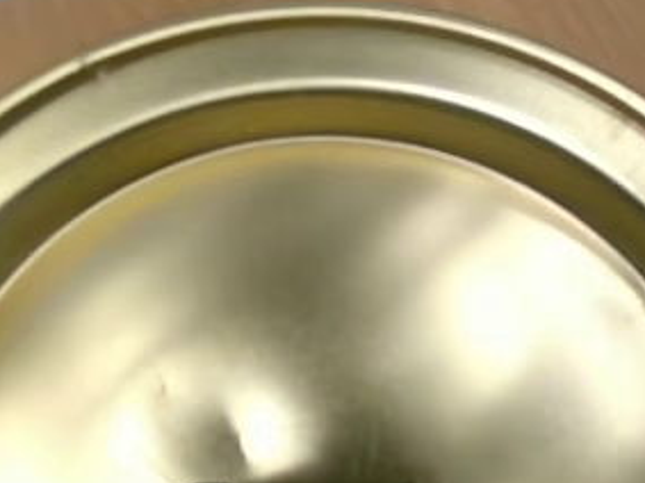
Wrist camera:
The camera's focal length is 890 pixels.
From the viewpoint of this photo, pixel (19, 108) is 6 inches away.
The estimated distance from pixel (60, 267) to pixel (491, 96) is 3 inches.
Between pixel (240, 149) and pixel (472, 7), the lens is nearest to pixel (240, 149).
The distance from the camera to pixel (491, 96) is 6 inches.
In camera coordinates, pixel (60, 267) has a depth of 6 inches.
